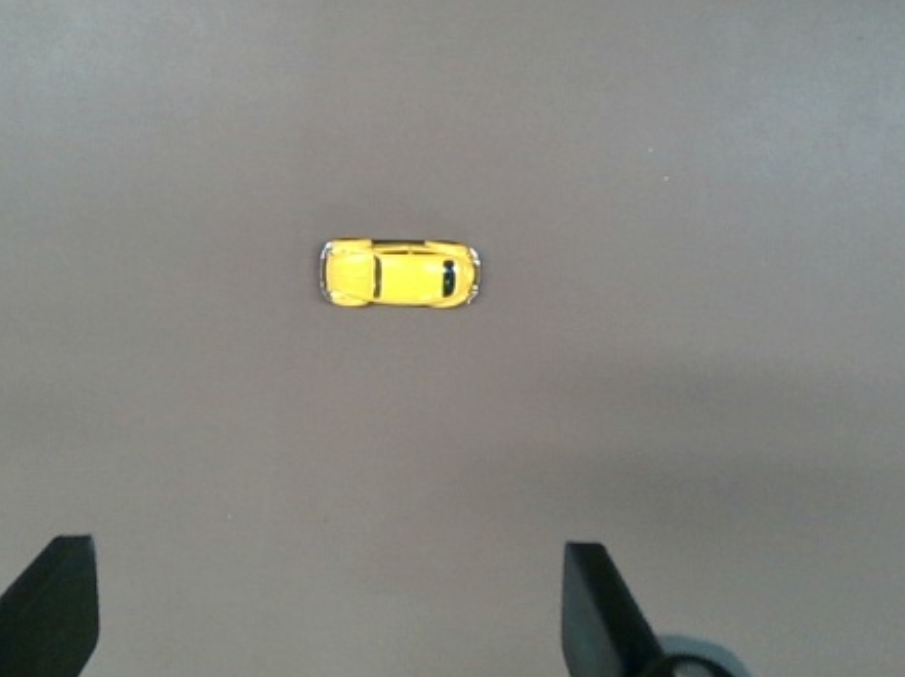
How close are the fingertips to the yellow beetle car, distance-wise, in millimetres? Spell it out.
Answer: Three hundred ninety-two millimetres
